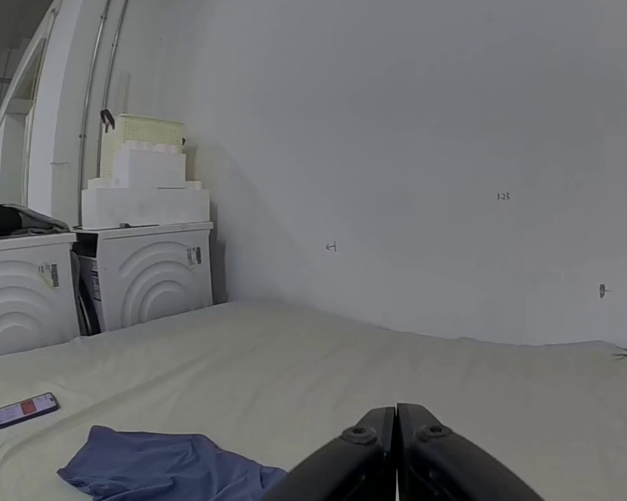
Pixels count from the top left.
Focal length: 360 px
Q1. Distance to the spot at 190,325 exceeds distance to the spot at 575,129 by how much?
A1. 0.37 m

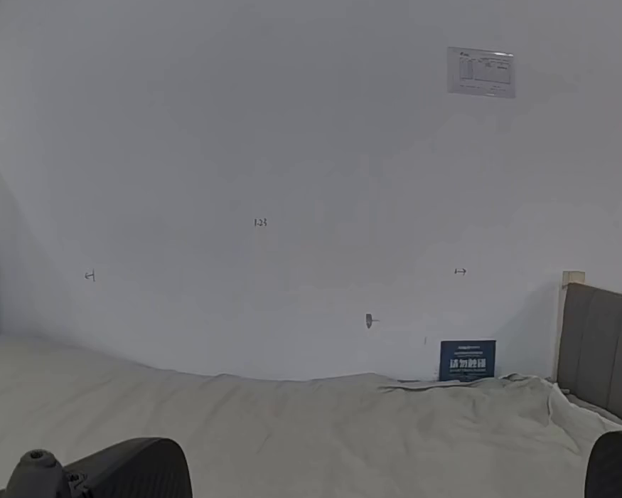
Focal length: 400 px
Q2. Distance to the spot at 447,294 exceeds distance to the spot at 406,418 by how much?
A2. 0.30 m

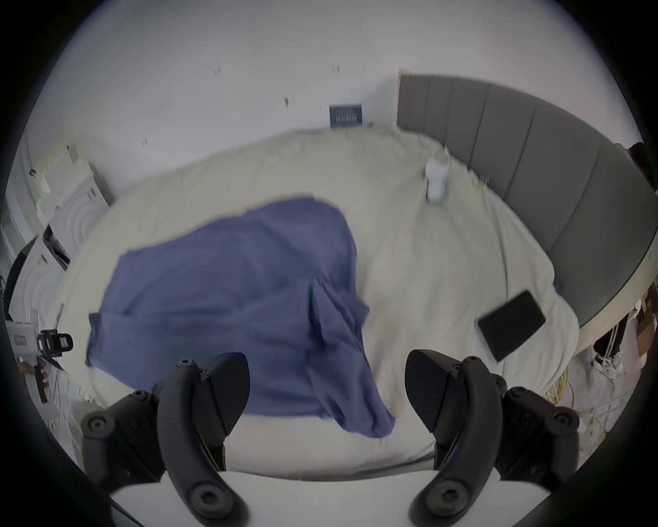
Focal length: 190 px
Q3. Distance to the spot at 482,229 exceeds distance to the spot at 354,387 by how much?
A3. 0.14 m

